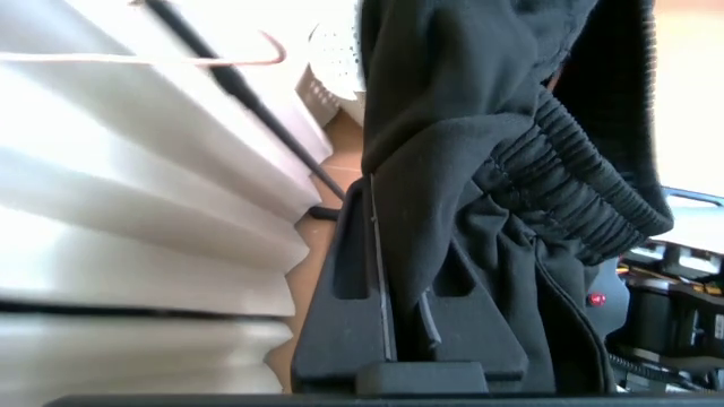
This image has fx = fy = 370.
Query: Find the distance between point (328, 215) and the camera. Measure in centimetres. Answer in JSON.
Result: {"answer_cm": 128.3}
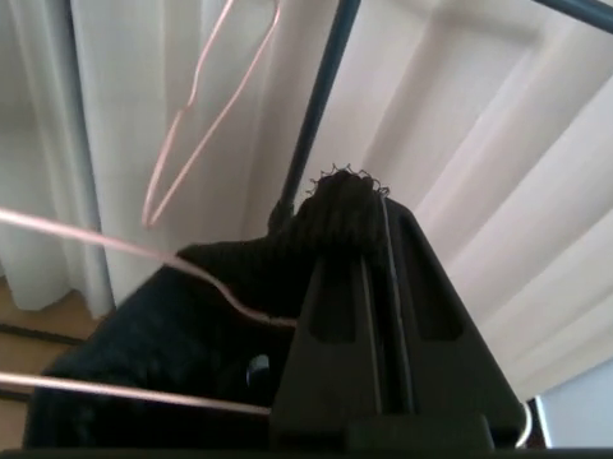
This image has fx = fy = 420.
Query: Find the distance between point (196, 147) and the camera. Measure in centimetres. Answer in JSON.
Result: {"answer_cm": 78.8}
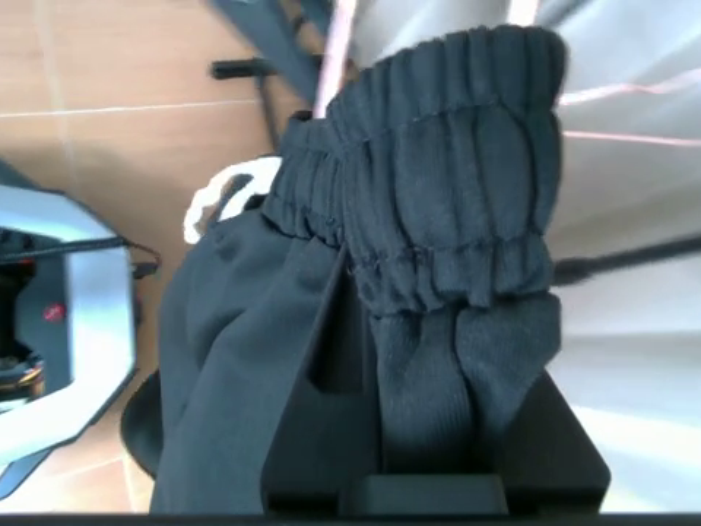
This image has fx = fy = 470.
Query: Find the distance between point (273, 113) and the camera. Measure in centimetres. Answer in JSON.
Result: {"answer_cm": 126.2}
